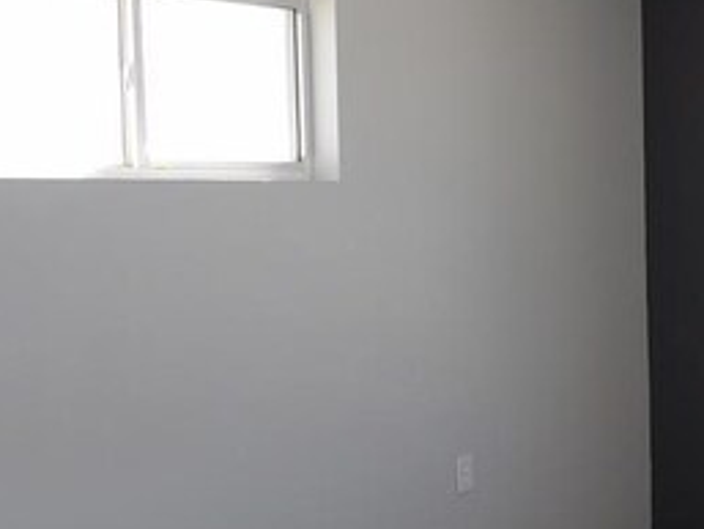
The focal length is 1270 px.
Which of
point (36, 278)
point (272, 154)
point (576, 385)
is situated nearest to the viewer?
point (36, 278)

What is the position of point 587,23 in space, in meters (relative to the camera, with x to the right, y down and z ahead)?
(0.86, -0.88, 4.57)

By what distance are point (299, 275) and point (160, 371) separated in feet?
1.71

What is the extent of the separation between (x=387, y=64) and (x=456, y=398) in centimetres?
110

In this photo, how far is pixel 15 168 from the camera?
3311 mm

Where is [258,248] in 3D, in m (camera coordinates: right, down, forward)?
(-0.26, -0.05, 3.65)

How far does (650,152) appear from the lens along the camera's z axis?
4.76 metres

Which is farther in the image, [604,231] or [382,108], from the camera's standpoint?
[604,231]

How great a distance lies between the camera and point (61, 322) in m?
3.27

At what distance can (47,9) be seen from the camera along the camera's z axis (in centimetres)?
340

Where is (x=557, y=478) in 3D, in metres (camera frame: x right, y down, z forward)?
(0.73, 0.76, 4.48)

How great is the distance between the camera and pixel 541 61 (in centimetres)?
441

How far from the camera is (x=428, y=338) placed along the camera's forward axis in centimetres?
407

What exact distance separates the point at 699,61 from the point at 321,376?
190 centimetres

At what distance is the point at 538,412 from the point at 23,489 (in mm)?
1877

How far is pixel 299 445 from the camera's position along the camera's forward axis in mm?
3744

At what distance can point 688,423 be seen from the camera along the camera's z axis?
4.67 meters

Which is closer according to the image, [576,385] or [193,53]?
[193,53]

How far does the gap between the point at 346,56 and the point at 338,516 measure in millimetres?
1376

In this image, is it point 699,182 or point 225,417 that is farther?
point 699,182

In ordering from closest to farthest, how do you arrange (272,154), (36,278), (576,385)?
(36,278) → (272,154) → (576,385)

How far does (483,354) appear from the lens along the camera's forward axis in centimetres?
423

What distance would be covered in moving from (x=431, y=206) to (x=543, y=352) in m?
0.74
